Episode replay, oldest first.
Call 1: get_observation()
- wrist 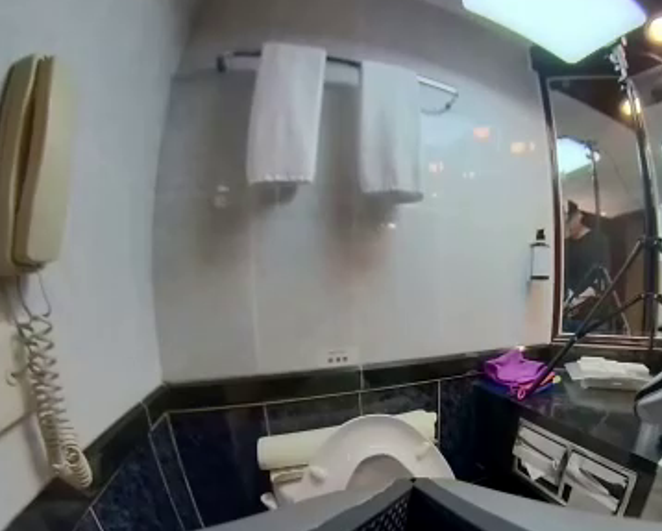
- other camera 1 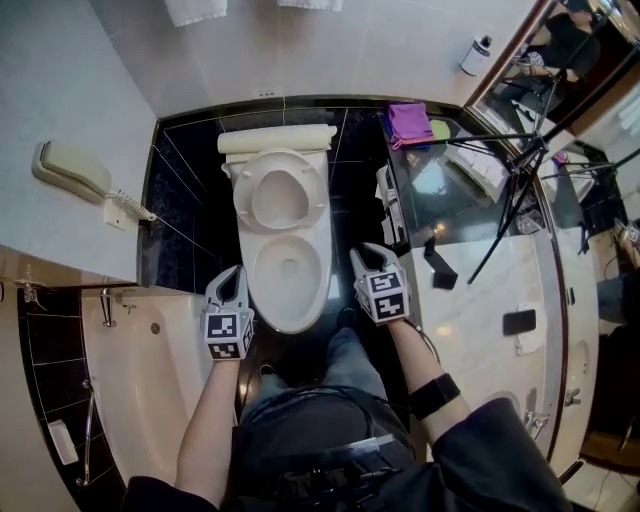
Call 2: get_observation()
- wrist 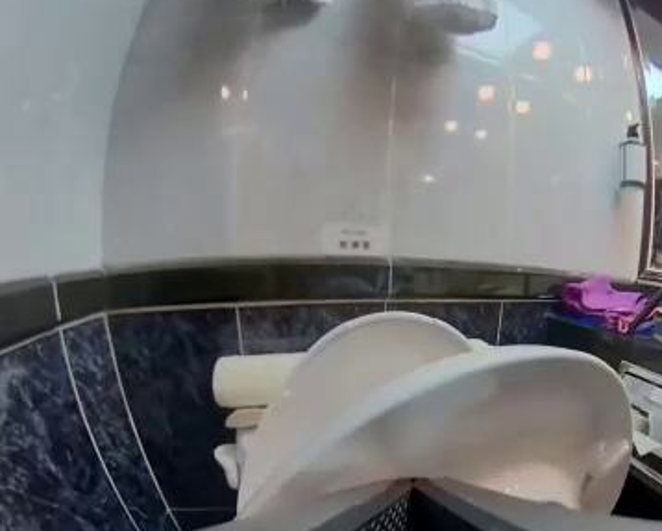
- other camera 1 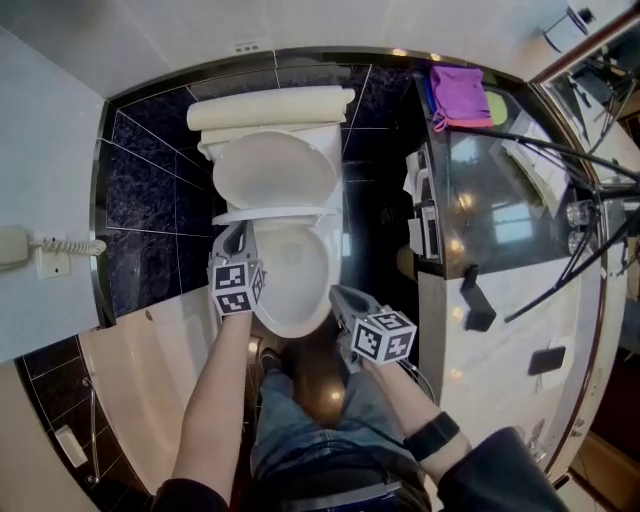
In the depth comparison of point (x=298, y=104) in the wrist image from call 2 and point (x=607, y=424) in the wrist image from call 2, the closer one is point (x=607, y=424) in the wrist image from call 2.
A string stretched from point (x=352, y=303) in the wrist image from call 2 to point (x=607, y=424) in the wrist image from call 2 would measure 0.374 metres.
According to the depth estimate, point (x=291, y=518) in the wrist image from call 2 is 0.064 metres from the camera.
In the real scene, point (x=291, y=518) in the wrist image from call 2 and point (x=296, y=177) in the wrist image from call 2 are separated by 0.426 metres, point to point.
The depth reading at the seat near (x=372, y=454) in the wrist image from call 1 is 0.415 metres.
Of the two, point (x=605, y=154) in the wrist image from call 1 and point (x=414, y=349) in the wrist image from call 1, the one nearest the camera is point (x=414, y=349) in the wrist image from call 1.
